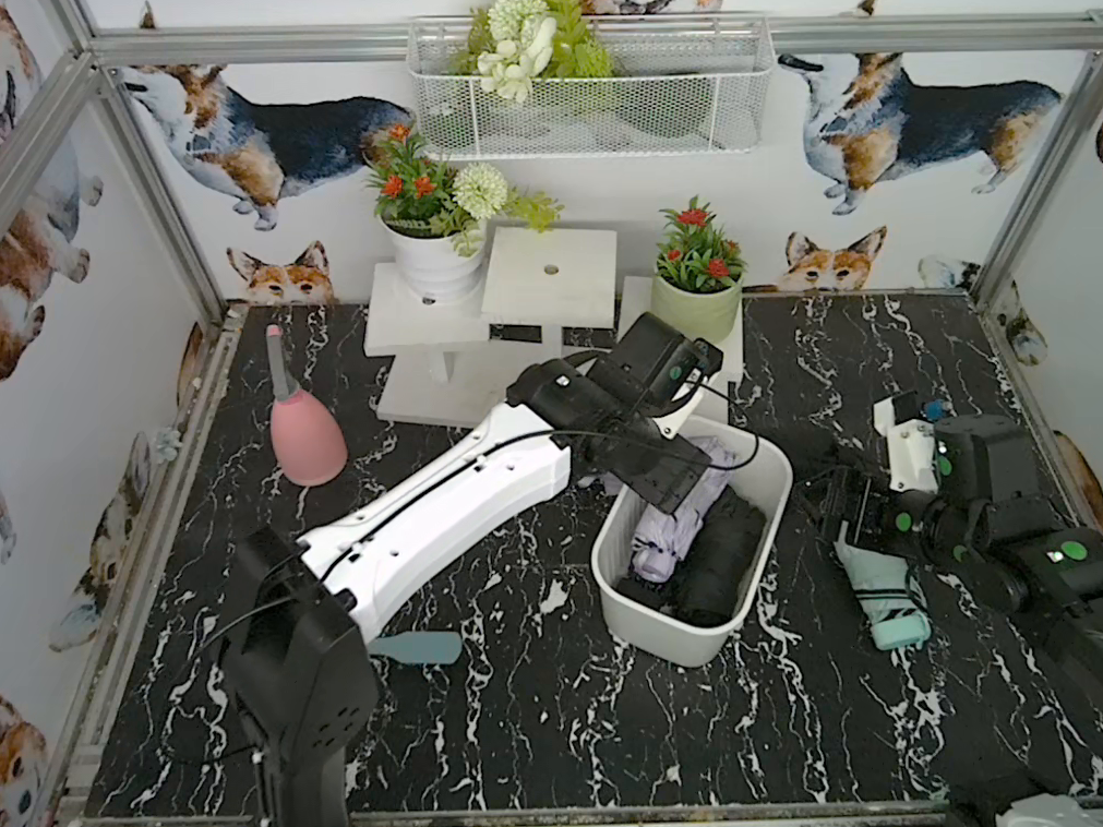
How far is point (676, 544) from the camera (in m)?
0.857
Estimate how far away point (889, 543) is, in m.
0.702
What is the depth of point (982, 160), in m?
1.107
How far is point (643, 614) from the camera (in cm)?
78.4
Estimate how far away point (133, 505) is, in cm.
105.7
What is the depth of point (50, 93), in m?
0.876
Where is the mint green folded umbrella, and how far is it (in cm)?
(883, 585), 90.1 cm
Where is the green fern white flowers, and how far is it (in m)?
(526, 33), 0.807 m
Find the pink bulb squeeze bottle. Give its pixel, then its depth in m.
(310, 447), 0.998 m
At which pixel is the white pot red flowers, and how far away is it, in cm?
(432, 225), 90.5 cm
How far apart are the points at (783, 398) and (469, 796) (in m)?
0.644
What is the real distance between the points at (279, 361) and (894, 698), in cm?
76.4
